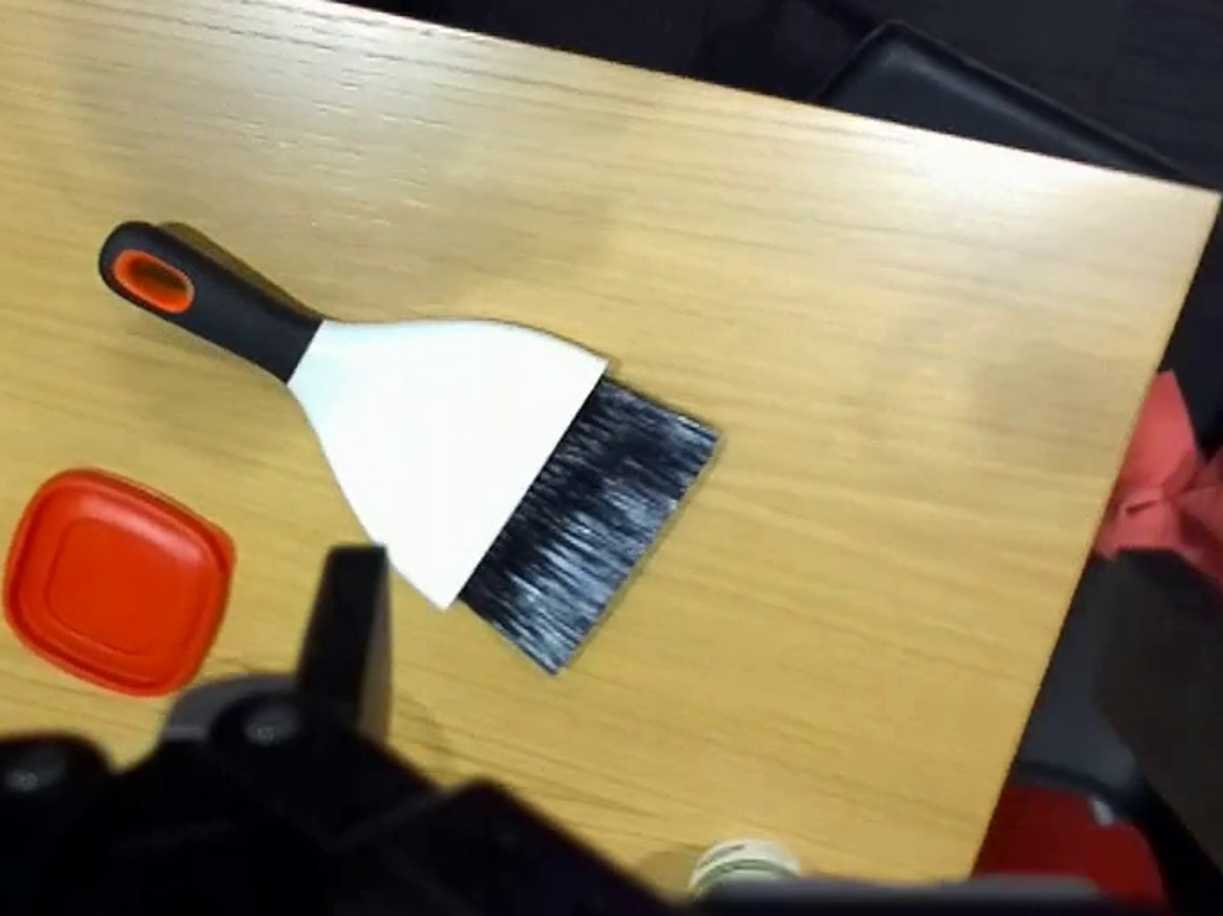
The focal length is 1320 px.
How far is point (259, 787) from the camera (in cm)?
10.5
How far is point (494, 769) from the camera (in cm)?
69.5
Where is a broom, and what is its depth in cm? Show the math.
Position in the image: (449, 416)
Edge pixels: (118, 227), (643, 560)
Size in the image = sqrt((643 - 118)^2 + (560 - 227)^2) = 622 px
Real size ≈ 29.6 cm
Distance = focal length * real size / size in the image = 1320 * 29.6 / 622 = 62.8 cm
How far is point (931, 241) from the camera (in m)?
0.579
